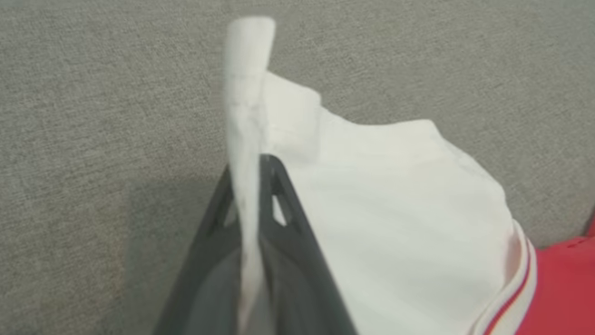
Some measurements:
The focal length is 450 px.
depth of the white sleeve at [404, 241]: 182 mm
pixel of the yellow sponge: no yellow sponge in this image
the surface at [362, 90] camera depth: 233 mm
